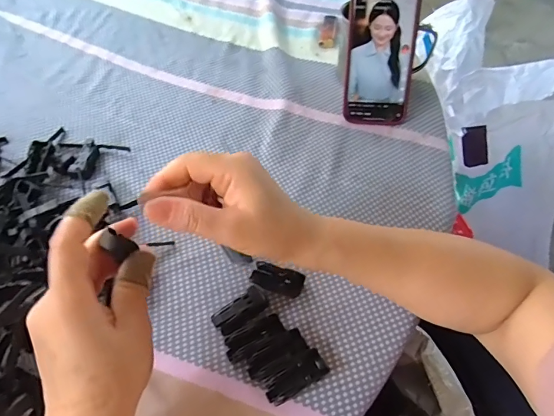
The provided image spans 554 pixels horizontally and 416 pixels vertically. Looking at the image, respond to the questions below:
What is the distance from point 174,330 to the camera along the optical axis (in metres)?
0.336

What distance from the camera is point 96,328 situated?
22.4cm

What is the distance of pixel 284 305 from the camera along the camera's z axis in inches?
13.64

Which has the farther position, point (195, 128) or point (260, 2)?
point (260, 2)

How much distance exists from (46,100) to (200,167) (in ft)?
1.245

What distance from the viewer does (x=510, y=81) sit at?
0.937 meters

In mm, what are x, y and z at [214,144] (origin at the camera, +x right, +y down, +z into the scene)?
(-73, -74, 470)

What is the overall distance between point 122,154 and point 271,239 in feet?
0.905

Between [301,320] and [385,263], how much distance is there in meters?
0.086

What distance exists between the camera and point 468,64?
1049 millimetres

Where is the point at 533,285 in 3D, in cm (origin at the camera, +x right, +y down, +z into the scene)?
(20.4, 6.2, 31.2)

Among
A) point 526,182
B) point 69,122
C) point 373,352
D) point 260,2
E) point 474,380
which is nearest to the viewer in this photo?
point 373,352

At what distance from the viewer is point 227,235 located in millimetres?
249

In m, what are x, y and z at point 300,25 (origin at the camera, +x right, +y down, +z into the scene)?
(0.039, -0.302, 0.651)

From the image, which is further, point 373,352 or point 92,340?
point 373,352

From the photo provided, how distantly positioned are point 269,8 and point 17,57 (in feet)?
1.254

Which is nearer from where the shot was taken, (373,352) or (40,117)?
(373,352)

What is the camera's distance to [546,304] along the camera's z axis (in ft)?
0.981

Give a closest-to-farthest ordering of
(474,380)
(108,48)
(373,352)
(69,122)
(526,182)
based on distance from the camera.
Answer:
(373,352), (474,380), (69,122), (108,48), (526,182)

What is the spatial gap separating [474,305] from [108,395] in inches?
10.68

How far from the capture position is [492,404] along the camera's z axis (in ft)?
1.437

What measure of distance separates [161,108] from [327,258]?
334mm

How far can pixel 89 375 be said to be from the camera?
8.56 inches
